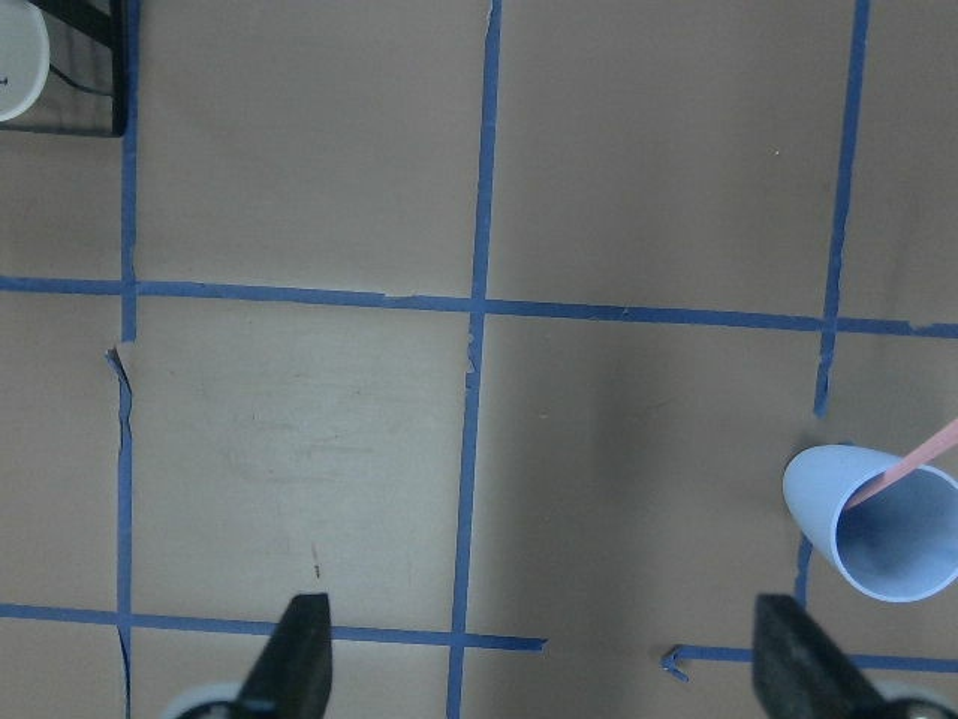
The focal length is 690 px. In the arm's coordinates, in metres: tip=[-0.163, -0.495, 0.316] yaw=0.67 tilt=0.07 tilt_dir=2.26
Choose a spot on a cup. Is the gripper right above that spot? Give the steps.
Cup: at (876, 517)
Going straight down, the gripper lands at: (505, 425)
Error right in the image: about 0.244 m
Error up in the image: about -0.063 m
Image right, in the arm's axes = (cos(yaw), sin(yaw)) = (cos(0.67), sin(0.67)) = (0.784, 0.621)
Image up, in the arm's axes = (-sin(yaw), cos(yaw)) = (-0.621, 0.784)
Move = error right * image right + error up * image up = 0.244 * (0.784, 0.621) + (-0.063) * (-0.621, 0.784) = (0.230, 0.102) m
Goal = tip + move = (-0.163, -0.495) + (0.230, 0.102) = (0.067, -0.393) m
Distance to move = sqrt(0.230^2 + 0.102^2) = 0.252 m
Lined up (within 0.02 m)? 0.252 >= 0.02, so no
